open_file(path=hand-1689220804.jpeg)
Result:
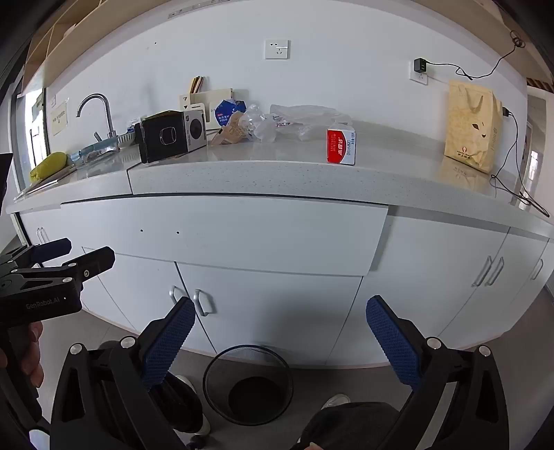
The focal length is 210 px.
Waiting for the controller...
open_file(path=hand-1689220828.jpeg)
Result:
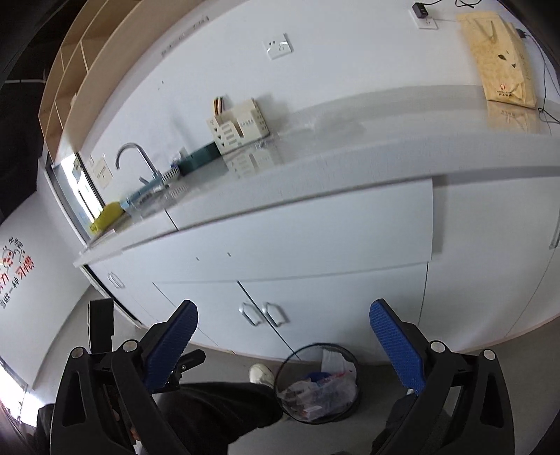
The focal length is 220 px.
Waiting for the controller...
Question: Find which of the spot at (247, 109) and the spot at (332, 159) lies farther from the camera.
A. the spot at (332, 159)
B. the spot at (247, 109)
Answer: B. the spot at (247, 109)

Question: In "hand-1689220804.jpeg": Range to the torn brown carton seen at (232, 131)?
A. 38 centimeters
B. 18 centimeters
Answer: A. 38 centimeters

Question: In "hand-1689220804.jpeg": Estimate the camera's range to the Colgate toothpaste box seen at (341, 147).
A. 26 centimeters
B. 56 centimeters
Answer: A. 26 centimeters

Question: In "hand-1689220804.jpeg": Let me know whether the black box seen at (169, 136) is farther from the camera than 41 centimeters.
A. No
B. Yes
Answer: A. No

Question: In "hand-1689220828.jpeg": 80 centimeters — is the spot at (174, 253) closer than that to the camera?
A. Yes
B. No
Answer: A. Yes

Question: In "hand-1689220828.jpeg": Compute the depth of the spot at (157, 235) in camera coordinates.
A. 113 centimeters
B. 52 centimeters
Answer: B. 52 centimeters

